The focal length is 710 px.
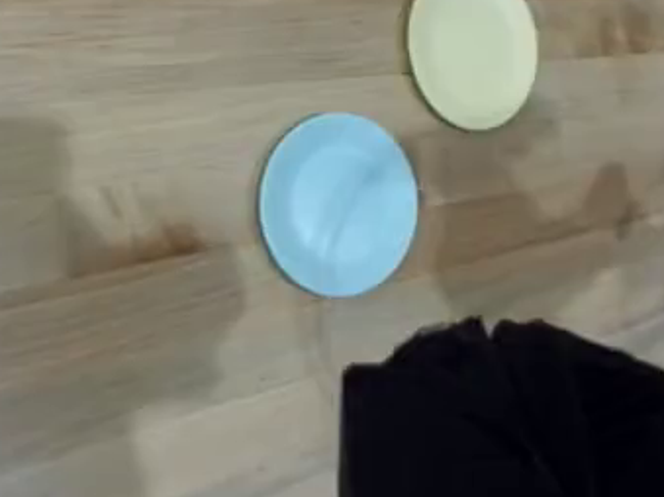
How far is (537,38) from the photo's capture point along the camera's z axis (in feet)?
1.785

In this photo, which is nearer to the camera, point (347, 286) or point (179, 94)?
point (179, 94)

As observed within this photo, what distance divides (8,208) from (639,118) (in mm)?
495

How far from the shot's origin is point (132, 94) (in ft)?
1.287

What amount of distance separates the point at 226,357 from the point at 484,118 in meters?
0.247

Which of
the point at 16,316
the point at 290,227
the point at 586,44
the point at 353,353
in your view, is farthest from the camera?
the point at 586,44

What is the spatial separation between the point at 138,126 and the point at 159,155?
1.9cm

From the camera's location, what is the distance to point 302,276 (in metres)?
0.440

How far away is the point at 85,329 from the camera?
38.0cm

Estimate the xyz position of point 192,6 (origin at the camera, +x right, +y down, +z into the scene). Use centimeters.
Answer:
(-7.9, -13.6, 40.9)

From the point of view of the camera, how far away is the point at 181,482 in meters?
0.409

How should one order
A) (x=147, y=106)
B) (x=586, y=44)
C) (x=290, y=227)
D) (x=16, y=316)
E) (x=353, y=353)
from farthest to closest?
(x=586, y=44) → (x=353, y=353) → (x=290, y=227) → (x=147, y=106) → (x=16, y=316)

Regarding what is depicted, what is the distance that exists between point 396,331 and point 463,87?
0.176 m

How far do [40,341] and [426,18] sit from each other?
316 mm

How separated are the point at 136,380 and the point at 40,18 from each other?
19.7cm

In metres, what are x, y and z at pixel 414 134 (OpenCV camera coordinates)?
(0.056, -0.077, 0.489)

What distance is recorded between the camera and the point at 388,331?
18.98 inches

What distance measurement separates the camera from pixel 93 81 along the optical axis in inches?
15.04

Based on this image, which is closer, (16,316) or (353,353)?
(16,316)

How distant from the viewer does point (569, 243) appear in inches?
22.36

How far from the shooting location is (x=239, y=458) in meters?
0.428

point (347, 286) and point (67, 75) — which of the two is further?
point (347, 286)

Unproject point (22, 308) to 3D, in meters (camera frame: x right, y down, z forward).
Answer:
(-0.159, 0.031, 0.364)
